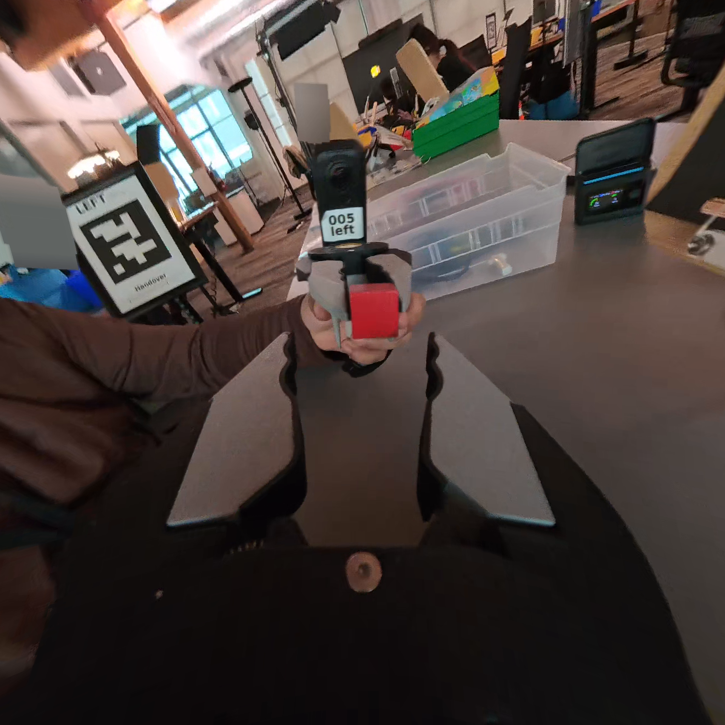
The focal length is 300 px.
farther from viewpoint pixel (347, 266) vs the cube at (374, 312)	Pixel (347, 266).
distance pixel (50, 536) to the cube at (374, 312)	38.4 cm.
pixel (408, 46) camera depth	117.1 cm.
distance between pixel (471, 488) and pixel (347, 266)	22.9 cm.
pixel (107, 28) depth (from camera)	351.0 cm.
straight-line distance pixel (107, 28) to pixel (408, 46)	470.6 cm.
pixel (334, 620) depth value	4.4 cm.
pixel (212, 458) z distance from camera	7.3 cm.
